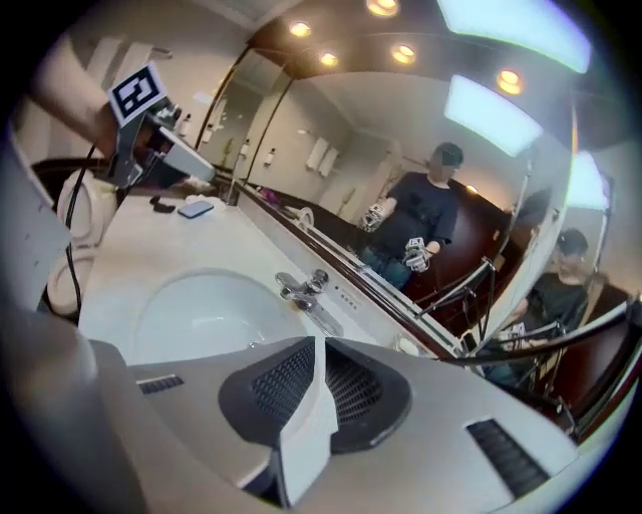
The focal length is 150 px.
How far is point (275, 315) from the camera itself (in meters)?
0.36

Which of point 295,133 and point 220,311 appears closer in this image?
point 220,311

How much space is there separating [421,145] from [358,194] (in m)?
1.03

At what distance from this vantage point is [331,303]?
0.48 meters

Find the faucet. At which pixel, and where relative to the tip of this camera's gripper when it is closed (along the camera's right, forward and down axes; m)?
[302,288], offset (-0.041, 0.256, 0.020)

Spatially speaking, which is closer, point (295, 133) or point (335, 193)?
point (295, 133)

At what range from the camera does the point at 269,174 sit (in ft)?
4.56

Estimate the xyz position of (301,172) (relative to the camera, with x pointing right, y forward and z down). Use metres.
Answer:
(-0.244, 1.618, -1.008)

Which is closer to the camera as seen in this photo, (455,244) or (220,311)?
(220,311)

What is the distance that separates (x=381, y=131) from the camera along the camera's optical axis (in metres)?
1.54

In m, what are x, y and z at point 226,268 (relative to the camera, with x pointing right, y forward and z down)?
(-0.272, 0.386, 0.028)

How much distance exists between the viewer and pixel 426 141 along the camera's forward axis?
1289 millimetres

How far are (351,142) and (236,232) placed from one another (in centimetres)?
207.4

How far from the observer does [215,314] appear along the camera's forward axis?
29.7cm

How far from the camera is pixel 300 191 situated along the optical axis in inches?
71.03

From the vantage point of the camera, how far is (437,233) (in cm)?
82.4

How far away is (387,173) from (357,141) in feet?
2.02

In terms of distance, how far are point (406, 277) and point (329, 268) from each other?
31.90 inches
